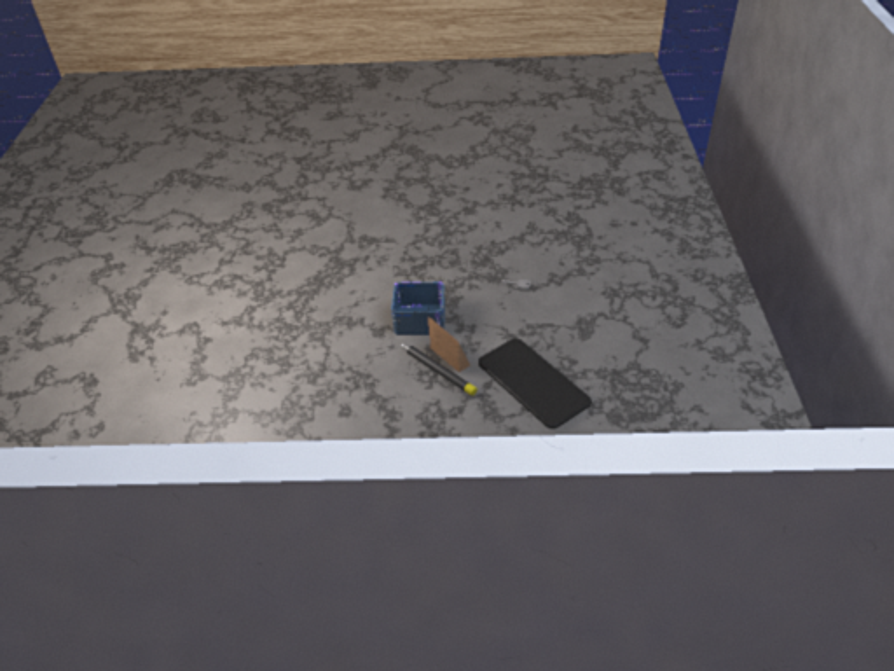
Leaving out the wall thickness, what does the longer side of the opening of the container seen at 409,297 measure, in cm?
Around 6.7 cm.
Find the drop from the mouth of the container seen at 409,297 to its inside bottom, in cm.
Around 4.3 cm.
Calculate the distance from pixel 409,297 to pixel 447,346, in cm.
Around 13.3 cm.
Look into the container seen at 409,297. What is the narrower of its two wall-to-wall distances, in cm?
Around 5.9 cm.
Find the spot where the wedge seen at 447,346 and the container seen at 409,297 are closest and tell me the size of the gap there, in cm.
Around 1.3 cm.
